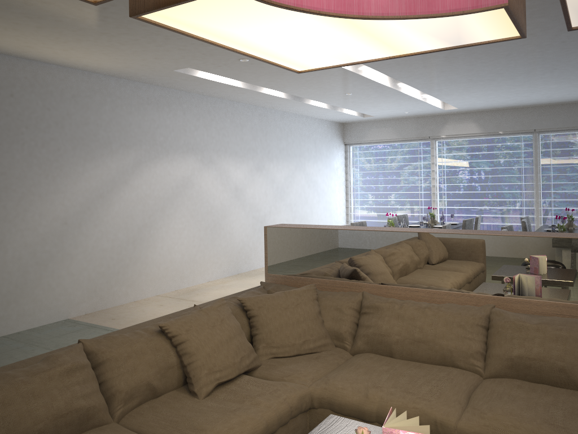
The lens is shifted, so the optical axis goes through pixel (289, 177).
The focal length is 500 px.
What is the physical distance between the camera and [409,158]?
967 centimetres

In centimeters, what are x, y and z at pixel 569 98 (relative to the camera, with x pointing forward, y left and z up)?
(759, -427, 120)

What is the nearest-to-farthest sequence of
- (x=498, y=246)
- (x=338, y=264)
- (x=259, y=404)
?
(x=259, y=404), (x=498, y=246), (x=338, y=264)

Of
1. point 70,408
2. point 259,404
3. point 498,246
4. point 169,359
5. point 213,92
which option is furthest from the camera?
point 213,92

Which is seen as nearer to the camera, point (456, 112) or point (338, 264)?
point (338, 264)

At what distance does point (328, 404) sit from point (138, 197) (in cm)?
408

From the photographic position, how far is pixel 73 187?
16.5 feet

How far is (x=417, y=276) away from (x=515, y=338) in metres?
0.66

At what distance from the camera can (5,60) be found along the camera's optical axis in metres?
4.48

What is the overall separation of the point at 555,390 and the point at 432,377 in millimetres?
500

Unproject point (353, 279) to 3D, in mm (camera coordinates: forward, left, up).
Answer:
(3056, -392, -622)

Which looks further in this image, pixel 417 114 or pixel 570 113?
pixel 417 114

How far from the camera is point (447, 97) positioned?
286 inches

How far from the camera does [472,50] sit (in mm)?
4634

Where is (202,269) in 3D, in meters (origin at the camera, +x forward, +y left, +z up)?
(6.61, 1.14, -1.21)

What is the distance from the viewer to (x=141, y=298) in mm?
5730

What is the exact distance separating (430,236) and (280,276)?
3.47 ft

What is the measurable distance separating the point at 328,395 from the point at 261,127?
590 cm

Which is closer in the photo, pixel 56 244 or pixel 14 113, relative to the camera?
pixel 14 113

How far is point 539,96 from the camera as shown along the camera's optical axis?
7.33 metres

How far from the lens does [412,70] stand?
5.47m

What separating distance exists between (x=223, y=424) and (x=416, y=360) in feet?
3.49

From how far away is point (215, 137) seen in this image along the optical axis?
6884 millimetres
